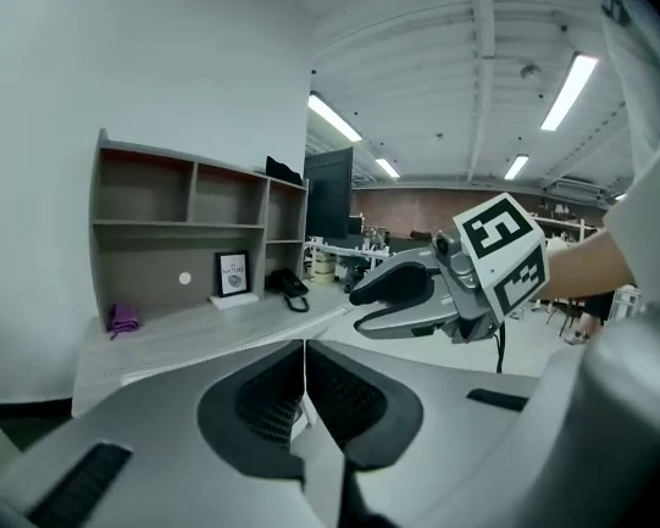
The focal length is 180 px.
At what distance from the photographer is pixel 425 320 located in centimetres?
15.9

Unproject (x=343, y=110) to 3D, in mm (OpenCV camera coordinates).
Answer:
(267, -2377, 2330)

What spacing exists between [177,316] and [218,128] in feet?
2.571

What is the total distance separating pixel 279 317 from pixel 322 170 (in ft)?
3.938

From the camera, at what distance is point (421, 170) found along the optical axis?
4404 millimetres

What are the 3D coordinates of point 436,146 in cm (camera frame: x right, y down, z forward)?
(218.8, -228.7, 306.3)

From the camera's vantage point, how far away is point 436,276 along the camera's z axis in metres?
0.182

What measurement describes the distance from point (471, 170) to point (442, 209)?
1417 millimetres

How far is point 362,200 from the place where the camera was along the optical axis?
5649mm

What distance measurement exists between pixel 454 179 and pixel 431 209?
3.541 ft

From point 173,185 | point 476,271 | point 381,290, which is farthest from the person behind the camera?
point 173,185

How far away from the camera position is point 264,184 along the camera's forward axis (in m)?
0.731

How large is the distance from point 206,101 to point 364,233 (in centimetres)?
279.1

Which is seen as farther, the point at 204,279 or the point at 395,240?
the point at 395,240

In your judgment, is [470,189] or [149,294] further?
[470,189]

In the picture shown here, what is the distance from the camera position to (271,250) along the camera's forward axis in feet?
3.146

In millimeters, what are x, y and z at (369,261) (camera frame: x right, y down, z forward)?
(694, -39, 3265)

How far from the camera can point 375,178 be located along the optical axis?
4963mm

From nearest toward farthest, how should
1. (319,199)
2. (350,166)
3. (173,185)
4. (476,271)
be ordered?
(476,271), (173,185), (350,166), (319,199)

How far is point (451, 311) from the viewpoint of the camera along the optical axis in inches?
5.96

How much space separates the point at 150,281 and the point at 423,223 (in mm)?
5790

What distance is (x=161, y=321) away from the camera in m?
0.482

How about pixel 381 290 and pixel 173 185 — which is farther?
pixel 173 185
